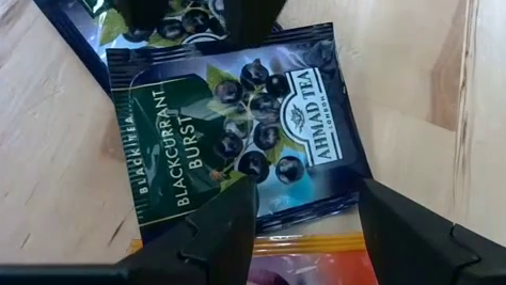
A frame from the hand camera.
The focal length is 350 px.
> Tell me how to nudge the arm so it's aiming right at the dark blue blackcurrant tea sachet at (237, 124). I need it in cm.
2.4 cm left; 2.3 cm up.
